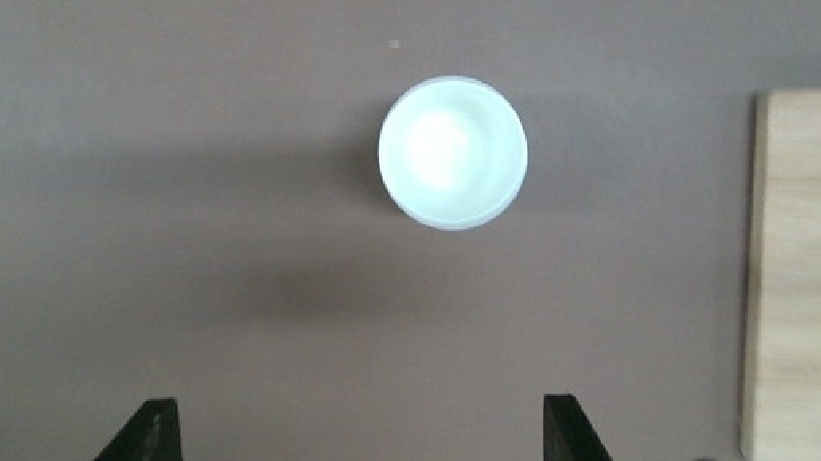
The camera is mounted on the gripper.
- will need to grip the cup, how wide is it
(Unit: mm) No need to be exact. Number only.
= 86
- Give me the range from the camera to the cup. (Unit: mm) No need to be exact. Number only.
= 384
